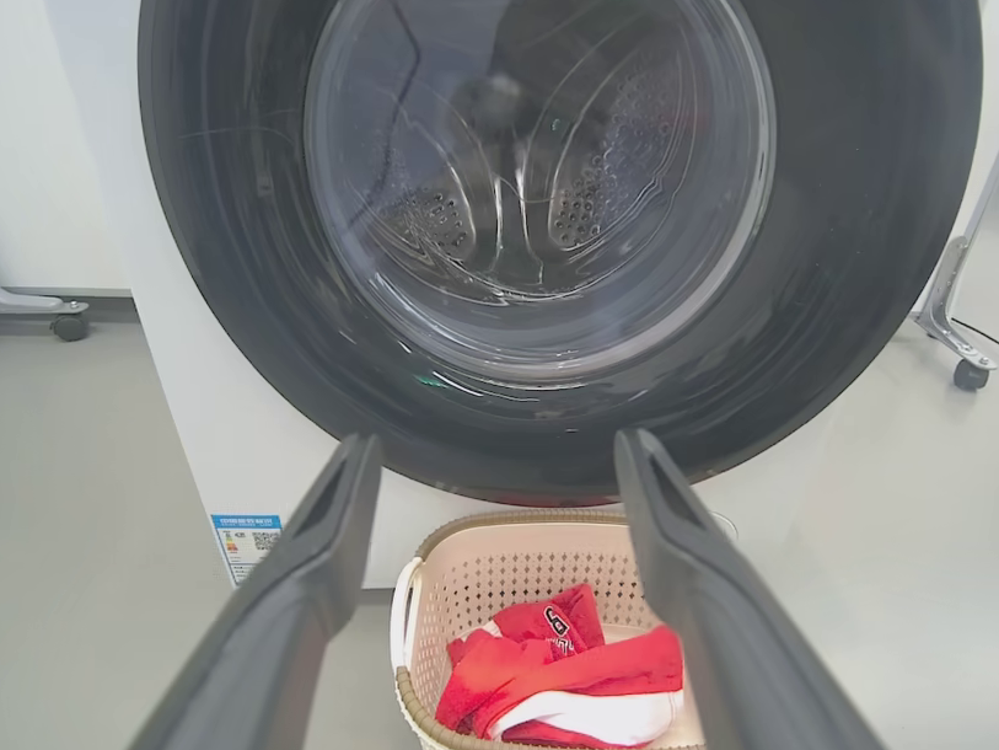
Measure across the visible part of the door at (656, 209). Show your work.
Physical span ≈ 45.3 cm
Endpoints: (162, 209), (956, 209)
Apparent span = 956 − 162 = 794 px
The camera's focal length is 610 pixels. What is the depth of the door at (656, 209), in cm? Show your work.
Depth = focal length × physical span ÷ apparent span = 610 × 45.3 ÷ 794 = 34.8 cm
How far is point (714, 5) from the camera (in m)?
0.344
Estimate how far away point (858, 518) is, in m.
0.740
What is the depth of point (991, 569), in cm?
67.6
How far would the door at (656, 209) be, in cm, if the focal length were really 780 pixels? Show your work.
Depth = focal length × physical span ÷ apparent span = 780 × 45.3 ÷ 794 = 44.5 cm
